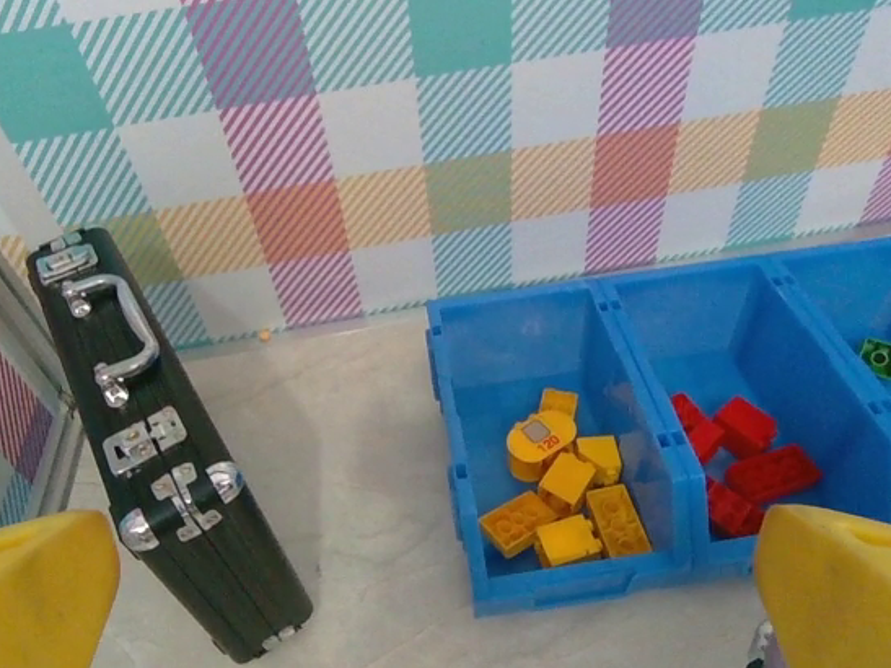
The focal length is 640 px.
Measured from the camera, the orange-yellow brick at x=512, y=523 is 20 inches away.
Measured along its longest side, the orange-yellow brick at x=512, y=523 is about 2 inches.
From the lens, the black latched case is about 13 inches away.
